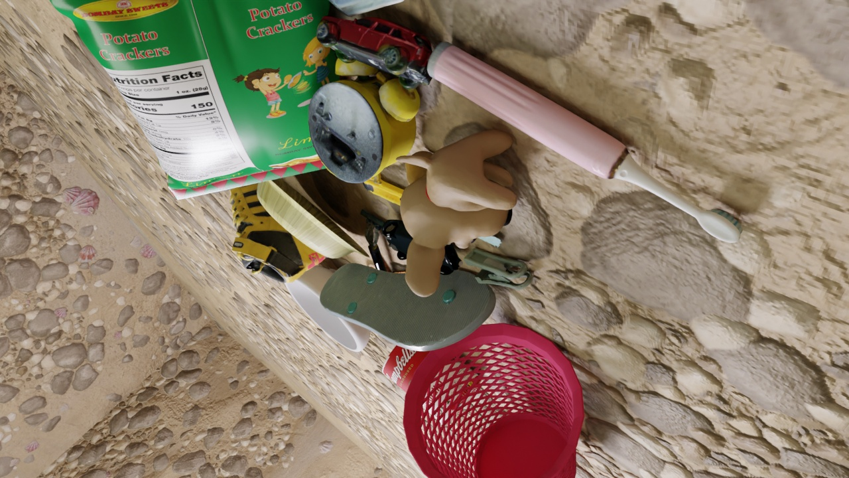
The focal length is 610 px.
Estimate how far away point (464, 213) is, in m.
0.42
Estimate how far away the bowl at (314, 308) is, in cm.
99.7
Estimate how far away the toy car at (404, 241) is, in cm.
64.2
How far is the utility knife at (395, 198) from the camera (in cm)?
60.5
